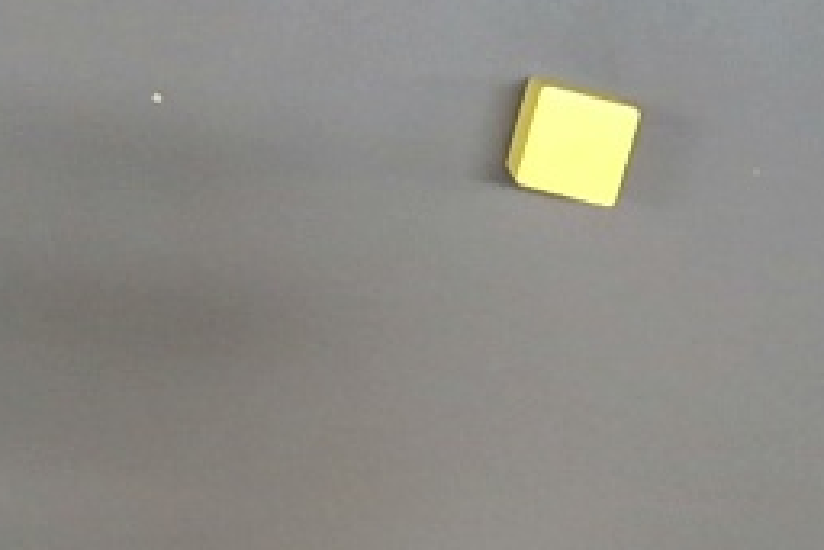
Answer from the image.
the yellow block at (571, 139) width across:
5.5 cm
